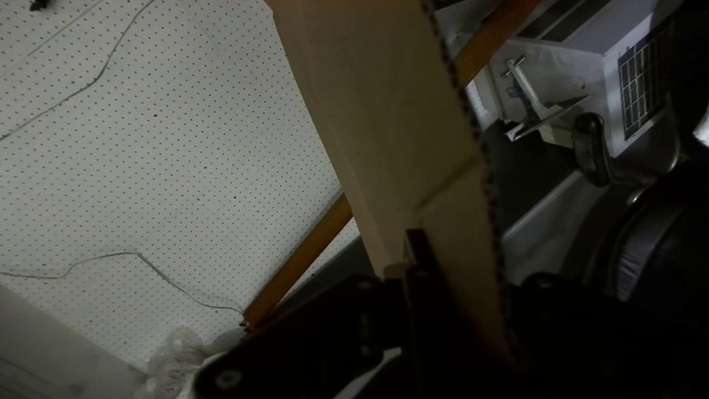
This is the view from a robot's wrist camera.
the spot at (595, 194) camera range (metres):
1.47
farther from lens, the spot at (541, 180) or the spot at (601, 127):
spot at (541, 180)
the spot at (577, 95) depth estimate (metres):
1.30
